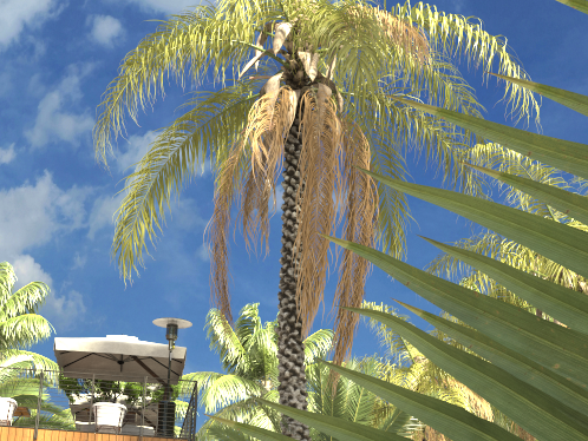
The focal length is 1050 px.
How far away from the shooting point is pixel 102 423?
1821 cm

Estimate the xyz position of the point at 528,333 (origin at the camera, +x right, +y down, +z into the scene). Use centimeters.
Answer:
(9, 5, 43)

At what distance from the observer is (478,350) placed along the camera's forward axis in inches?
19.6

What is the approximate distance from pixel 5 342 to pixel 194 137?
27.9 meters

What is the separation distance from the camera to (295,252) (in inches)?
583

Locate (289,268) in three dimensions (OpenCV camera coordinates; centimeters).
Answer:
(-6, 67, 1469)

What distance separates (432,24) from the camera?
15.1 metres

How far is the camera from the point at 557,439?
0.44m

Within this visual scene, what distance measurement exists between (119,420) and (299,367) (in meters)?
5.38

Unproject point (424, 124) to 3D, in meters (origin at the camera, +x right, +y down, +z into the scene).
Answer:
(1.97, -1.45, 16.46)

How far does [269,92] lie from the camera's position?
15.4 meters

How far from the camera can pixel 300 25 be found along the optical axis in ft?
49.8

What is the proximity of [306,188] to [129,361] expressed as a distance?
290 inches

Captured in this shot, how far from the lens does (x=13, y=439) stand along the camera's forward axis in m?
16.5

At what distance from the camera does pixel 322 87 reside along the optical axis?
1554cm

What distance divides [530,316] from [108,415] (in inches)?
727
